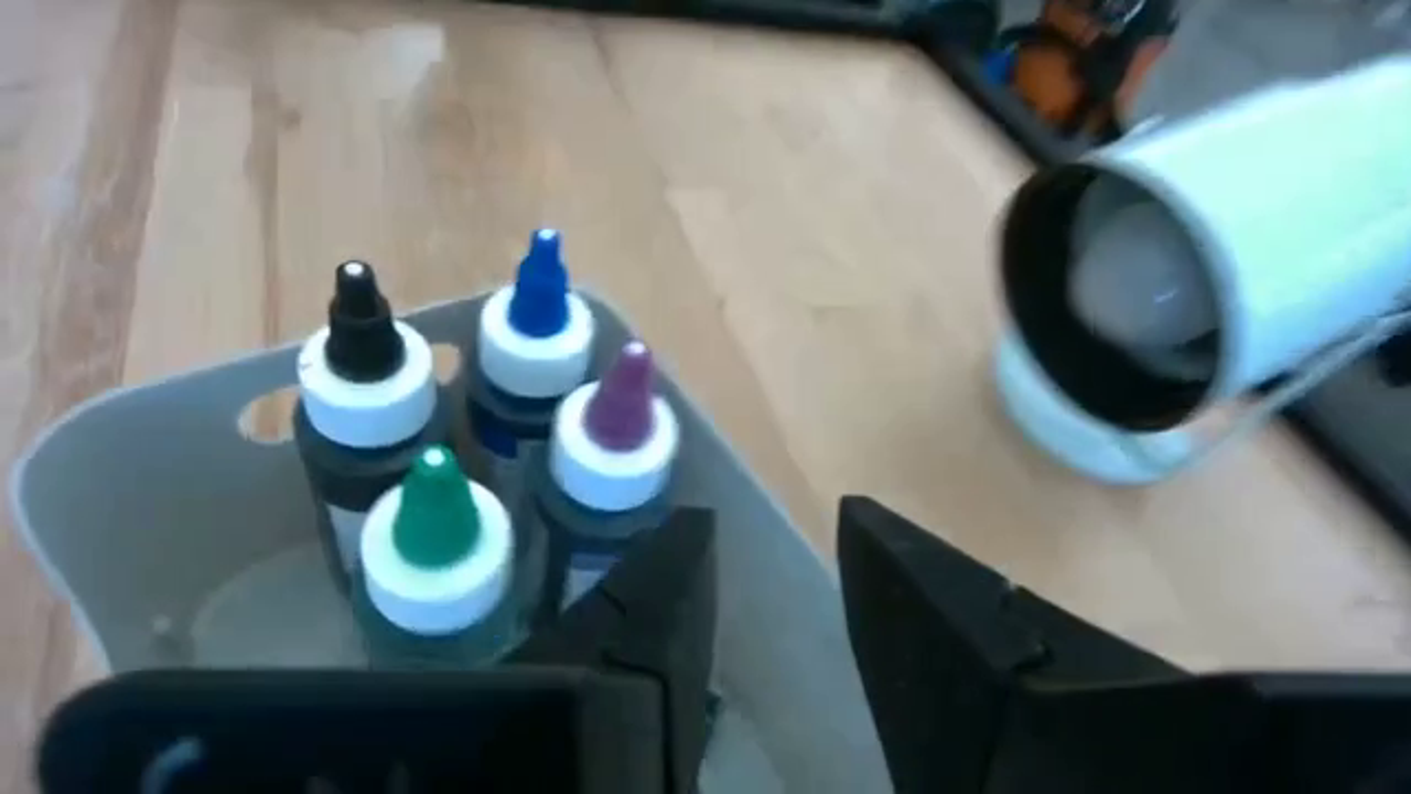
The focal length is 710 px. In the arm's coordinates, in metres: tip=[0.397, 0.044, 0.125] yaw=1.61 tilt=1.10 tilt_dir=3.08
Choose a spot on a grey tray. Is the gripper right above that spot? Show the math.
Grey tray: pixel (164, 508)
Going straight down, the gripper lands at: (652, 766)
Error right in the image ≈ -0.133 m
Error up in the image ≈ 0.037 m
Image right, in the arm's axes = (cos(yaw), sin(yaw)) = (cos(1.61), sin(1.61)) = (-0.039, 0.999)
Image up, in the arm's axes = (-sin(yaw), cos(yaw)) = (-0.999, -0.039)
Move = error right × image right + error up × image up = -0.133 × (-0.039, 0.999) + 0.037 × (-0.999, -0.039) = (-0.032, -0.134) m
New position = tip + move = (0.397, 0.044) + (-0.032, -0.134) = (0.365, -0.090) m
Length of the move = √((-0.032)² + (-0.134)²) = 0.138 m
Lined up (within 0.02 m)? 0.138 ≥ 0.02, so no
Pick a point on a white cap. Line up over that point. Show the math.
White cap: pixel (364, 415)
Going straight down, the gripper lands at: (652, 766)
Error right in the image ≈ -0.079 m
Error up in the image ≈ 0.039 m
Image right, in the arm's axes = (cos(yaw), sin(yaw)) = (cos(1.61), sin(1.61)) = (-0.039, 0.999)
Image up, in the arm's axes = (-sin(yaw), cos(yaw)) = (-0.999, -0.039)
Move = error right × image right + error up × image up = -0.079 × (-0.039, 0.999) + 0.039 × (-0.999, -0.039) = (-0.036, -0.080) m
New position = tip + move = (0.397, 0.044) + (-0.036, -0.080) = (0.361, -0.036) m
Length of the move = √((-0.036)² + (-0.080)²) = 0.088 m
Already lined up (within 0.02 m)? 0.088 ≥ 0.02, so no
